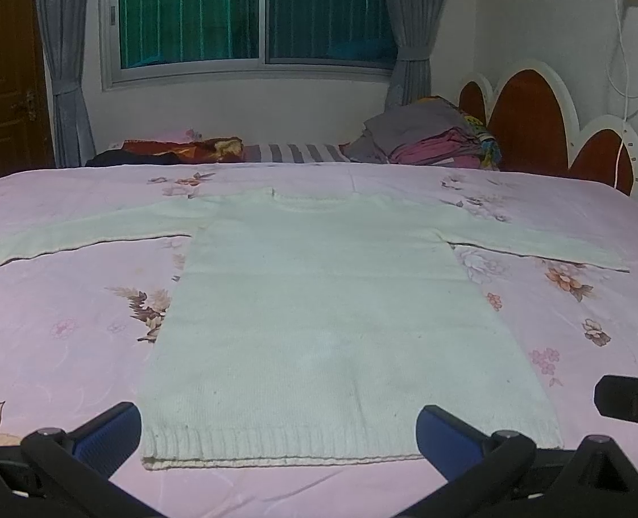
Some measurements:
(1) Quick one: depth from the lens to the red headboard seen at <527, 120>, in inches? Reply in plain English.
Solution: Along the camera's viewing axis, the red headboard seen at <527, 120> is 63.0 in out.
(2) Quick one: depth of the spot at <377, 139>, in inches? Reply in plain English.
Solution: Along the camera's viewing axis, the spot at <377, 139> is 75.3 in out.
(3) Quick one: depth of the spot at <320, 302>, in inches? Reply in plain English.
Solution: Along the camera's viewing axis, the spot at <320, 302> is 17.5 in out.
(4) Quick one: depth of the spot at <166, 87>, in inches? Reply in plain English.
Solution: Along the camera's viewing axis, the spot at <166, 87> is 78.9 in out.
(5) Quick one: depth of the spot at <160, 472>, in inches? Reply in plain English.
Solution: Along the camera's viewing axis, the spot at <160, 472> is 9.6 in out.
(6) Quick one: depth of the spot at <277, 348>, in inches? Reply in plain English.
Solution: Along the camera's viewing axis, the spot at <277, 348> is 14.6 in out.
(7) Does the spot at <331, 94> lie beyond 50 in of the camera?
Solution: Yes
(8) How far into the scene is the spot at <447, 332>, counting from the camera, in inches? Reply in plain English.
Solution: The spot at <447, 332> sits 16.2 in from the camera.
